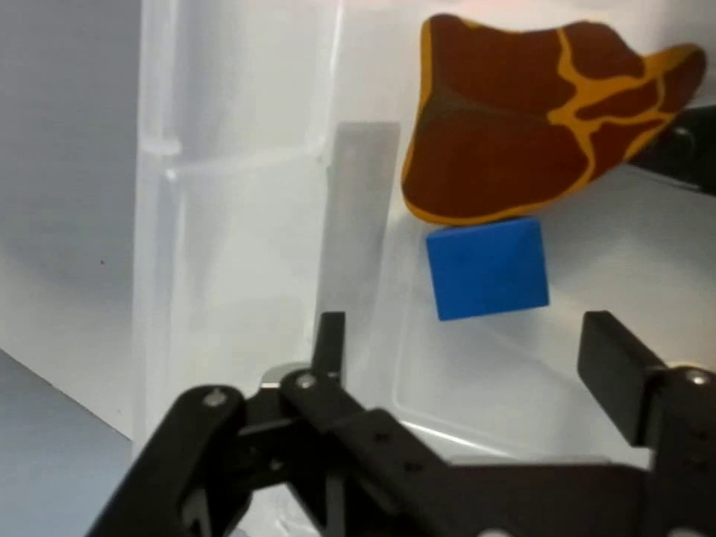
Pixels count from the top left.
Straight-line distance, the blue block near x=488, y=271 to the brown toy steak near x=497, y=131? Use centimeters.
Roughly 4.5 cm.
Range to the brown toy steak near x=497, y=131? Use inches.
About 6.8 in.
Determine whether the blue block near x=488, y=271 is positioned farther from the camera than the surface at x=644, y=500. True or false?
true
